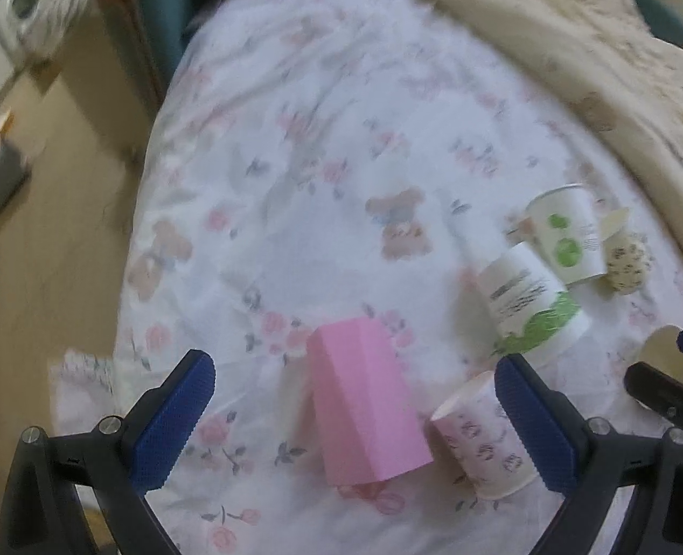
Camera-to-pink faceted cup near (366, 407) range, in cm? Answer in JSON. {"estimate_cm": 17}
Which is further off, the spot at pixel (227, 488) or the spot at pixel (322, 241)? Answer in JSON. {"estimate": "spot at pixel (322, 241)"}
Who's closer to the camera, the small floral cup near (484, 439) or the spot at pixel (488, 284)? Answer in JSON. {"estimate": "small floral cup near (484, 439)"}
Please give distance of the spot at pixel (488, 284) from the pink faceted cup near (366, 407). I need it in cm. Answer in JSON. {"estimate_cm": 13}
